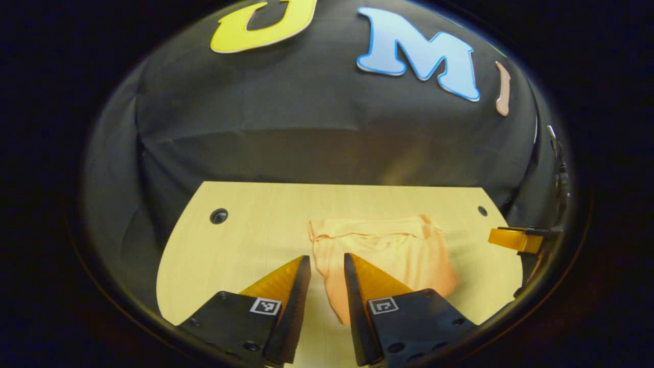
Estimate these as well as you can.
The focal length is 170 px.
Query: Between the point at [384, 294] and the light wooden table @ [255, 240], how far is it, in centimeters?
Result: It's about 36.6 centimeters.
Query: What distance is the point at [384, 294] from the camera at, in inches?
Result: Somewhere near 2.8 inches.
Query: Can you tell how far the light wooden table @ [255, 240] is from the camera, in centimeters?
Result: 36.0 centimeters, roughly.
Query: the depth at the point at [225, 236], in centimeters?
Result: I'd say 36.1 centimeters.
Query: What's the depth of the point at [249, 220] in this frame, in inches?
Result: The point at [249, 220] sits about 15.9 inches away.
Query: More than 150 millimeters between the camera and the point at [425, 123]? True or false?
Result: true
